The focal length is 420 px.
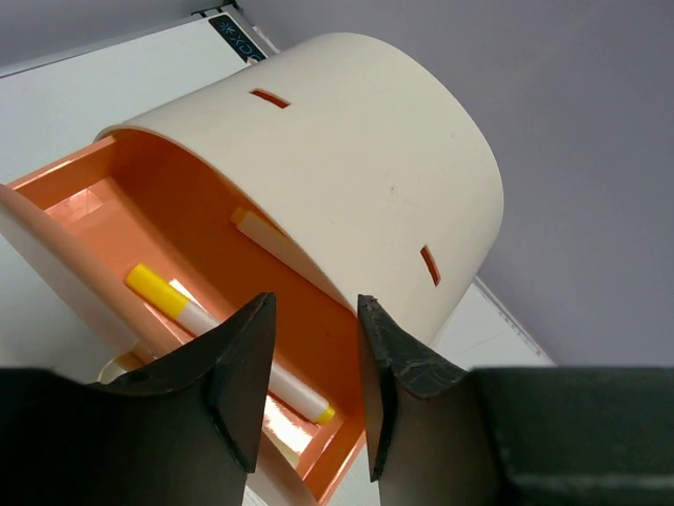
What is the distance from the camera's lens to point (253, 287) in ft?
0.755

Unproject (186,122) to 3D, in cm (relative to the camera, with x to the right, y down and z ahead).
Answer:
(-6.2, -5.9, 18.1)

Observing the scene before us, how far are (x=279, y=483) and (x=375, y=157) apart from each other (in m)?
0.146

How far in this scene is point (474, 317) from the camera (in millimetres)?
536

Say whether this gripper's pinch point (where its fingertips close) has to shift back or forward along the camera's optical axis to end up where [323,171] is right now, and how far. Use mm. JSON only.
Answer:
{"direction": "forward", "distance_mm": 34}

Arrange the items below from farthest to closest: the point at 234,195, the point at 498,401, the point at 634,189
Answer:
the point at 634,189, the point at 234,195, the point at 498,401

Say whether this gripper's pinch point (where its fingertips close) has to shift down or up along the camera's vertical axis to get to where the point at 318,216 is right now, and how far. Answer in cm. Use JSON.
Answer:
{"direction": "up", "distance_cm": 3.4}

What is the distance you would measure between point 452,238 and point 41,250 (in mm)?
186

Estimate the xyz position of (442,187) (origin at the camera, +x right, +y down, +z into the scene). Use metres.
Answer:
(0.061, -0.038, 0.223)

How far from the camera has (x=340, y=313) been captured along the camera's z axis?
9.54 inches

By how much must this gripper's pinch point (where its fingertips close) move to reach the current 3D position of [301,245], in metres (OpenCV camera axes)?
(-0.005, -0.021, 0.013)

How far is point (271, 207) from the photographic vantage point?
16.3 centimetres

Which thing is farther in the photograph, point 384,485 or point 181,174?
point 181,174

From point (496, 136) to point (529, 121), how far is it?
3.8 cm

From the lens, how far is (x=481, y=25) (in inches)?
16.02

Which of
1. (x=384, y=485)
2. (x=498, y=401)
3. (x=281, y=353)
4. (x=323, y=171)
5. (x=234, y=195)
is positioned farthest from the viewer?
(x=234, y=195)

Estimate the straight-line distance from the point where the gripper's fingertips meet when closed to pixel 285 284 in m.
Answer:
0.091

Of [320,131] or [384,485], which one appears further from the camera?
[320,131]

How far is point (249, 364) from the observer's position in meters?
0.105

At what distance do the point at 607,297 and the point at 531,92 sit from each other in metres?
0.258

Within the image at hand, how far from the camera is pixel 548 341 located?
1.880ft

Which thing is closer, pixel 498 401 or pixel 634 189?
pixel 498 401

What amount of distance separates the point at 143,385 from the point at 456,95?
1.561ft

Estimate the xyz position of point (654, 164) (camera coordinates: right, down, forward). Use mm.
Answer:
(303, -86, 381)

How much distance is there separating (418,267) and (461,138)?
95 millimetres

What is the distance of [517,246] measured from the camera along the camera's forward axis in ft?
1.708

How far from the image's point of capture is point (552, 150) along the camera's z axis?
43.0 centimetres
